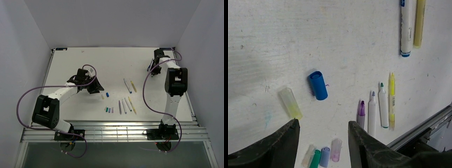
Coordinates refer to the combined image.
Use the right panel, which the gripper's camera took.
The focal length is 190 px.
(1) How long does the blue cap at pixel (318,85) measure from end to end?
Solution: ~33 mm
(2) How wide is the pale yellow cap at pixel (291,103) from the gripper's point of view?
Solution: ~13 mm
(3) Before the grasp: does the blue cap at pixel (318,85) fit within a 30 mm grip aperture?
Solution: yep
(4) From the camera, how far is the blue cap at pixel (318,85)?
Solution: ~206 mm
